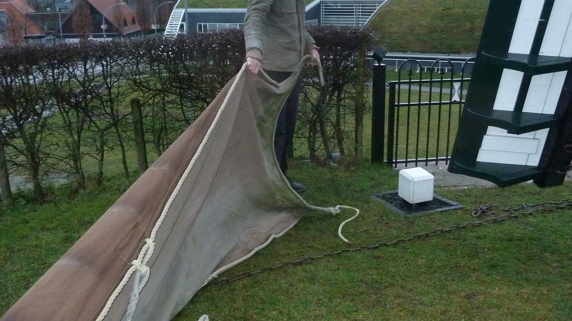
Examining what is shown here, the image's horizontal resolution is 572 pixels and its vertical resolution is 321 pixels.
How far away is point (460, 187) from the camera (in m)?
4.87

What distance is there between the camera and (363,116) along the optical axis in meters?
5.72

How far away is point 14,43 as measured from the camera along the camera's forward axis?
179 inches

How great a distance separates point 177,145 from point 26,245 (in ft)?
5.40

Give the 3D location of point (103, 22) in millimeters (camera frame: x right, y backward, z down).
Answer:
(-5137, -14617, -3884)

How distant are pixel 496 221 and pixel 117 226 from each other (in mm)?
2845

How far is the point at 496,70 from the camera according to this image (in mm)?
2896

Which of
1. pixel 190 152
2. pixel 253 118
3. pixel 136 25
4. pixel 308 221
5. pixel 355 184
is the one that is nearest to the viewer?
pixel 190 152

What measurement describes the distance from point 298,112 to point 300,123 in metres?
0.14

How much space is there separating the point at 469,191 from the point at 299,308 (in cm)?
253

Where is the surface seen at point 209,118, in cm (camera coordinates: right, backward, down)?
(-44, -300, -24)

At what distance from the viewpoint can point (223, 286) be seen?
3074mm

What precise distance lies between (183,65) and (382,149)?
2.28 meters

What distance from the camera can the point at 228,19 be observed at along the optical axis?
28.7 metres

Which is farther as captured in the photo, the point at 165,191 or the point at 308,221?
the point at 308,221

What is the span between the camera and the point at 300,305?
286 cm

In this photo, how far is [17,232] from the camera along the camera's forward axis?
3.96 m

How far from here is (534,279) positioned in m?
3.10

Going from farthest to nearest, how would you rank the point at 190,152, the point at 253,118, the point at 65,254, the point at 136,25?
the point at 136,25, the point at 253,118, the point at 190,152, the point at 65,254

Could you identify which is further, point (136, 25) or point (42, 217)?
point (136, 25)

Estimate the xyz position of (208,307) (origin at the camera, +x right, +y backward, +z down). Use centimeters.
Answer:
(-42, -285, 81)

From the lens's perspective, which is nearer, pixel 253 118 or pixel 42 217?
pixel 253 118

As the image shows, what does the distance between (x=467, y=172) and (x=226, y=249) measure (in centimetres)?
157
